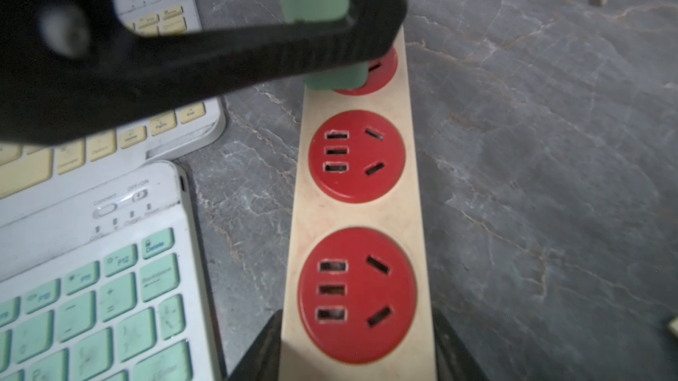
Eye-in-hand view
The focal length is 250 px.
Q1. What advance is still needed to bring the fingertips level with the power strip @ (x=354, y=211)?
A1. 1.2 centimetres

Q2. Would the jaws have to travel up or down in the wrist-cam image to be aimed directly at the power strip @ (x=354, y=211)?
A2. up

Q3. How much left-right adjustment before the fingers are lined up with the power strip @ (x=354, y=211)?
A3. 0.1 centimetres to the left

